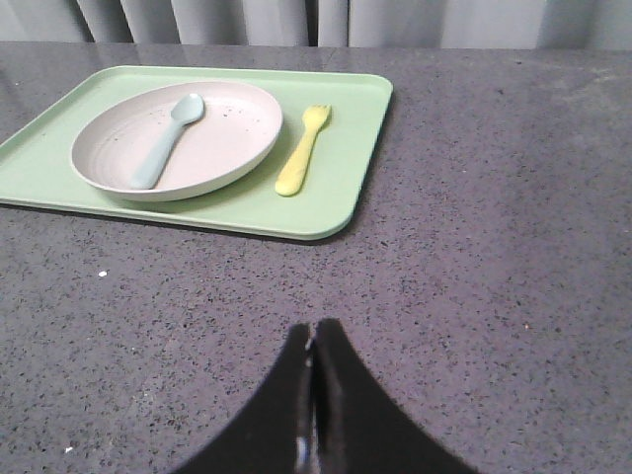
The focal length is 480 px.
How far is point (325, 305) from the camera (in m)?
0.324
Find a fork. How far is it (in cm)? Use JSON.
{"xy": [290, 178], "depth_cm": 42.1}
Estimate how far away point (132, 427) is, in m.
0.273
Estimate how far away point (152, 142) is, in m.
0.490
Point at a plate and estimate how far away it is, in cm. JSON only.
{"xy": [222, 147], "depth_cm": 47.3}
